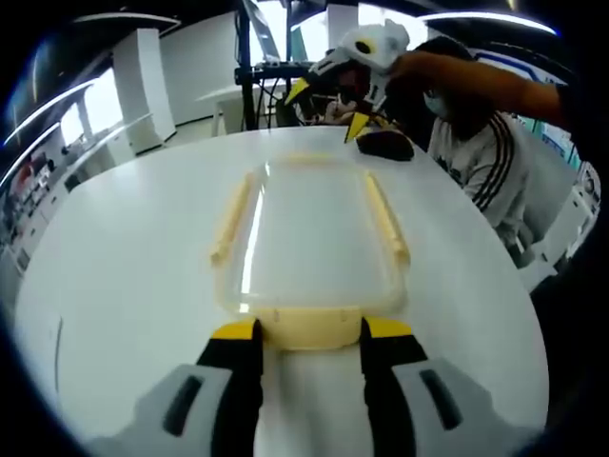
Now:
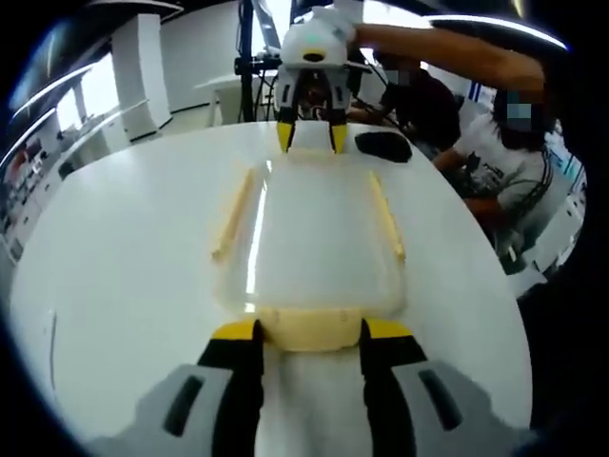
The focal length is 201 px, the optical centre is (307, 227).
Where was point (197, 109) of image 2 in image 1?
[201, 122]
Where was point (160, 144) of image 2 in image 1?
[164, 154]
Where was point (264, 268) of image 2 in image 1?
[264, 268]
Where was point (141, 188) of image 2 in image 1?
[146, 197]
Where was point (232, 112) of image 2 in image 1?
[235, 123]
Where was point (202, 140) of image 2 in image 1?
[205, 149]
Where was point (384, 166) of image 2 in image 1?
[387, 165]
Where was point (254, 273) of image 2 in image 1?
[254, 274]
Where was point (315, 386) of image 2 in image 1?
[315, 386]
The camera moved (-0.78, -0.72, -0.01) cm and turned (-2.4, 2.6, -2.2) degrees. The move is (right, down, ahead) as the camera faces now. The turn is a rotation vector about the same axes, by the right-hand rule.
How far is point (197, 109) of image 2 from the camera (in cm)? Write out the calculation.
In image 1: (201, 122)
Lens distortion: too large to triangulate
Estimated depth ~ 329.3 cm
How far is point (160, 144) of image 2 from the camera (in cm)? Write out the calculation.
In image 1: (164, 154)
Lens distortion: too large to triangulate
Estimated depth ~ 32.4 cm
